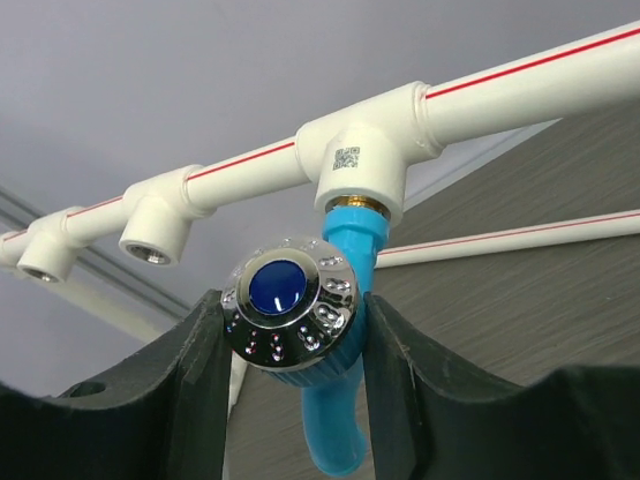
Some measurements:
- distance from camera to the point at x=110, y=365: 61.4 centimeters.
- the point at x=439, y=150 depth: 18.1 centimeters.
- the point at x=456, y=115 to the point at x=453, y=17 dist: 45.8 centimeters.
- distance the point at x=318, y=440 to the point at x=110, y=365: 55.1 centimeters.
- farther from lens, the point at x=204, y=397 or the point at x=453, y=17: The point at x=453, y=17.
